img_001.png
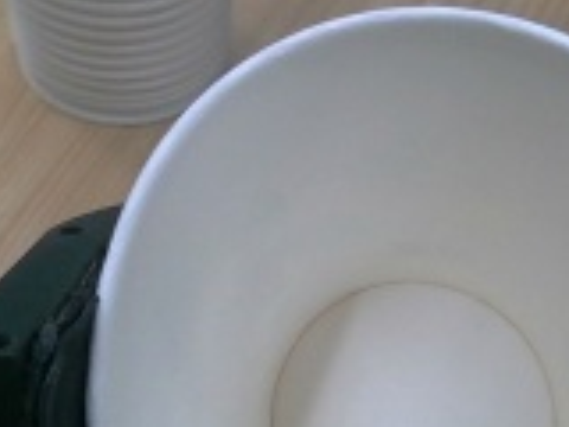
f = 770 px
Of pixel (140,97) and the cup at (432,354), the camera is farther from pixel (140,97).
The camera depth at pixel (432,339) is 111 mm.
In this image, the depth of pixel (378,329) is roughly 114 mm.
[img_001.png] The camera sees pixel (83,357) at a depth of 74 mm.
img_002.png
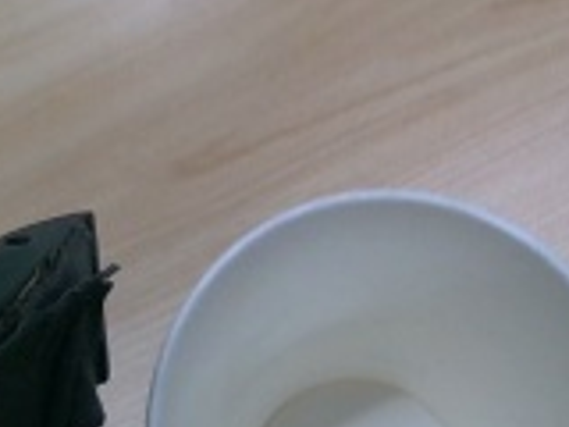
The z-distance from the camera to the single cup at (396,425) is 175 mm.
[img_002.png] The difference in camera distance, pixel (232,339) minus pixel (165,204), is -80 mm.
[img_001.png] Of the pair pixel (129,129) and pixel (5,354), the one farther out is pixel (129,129).
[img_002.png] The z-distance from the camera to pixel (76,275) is 81 mm.
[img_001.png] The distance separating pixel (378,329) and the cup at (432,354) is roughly 9 mm.
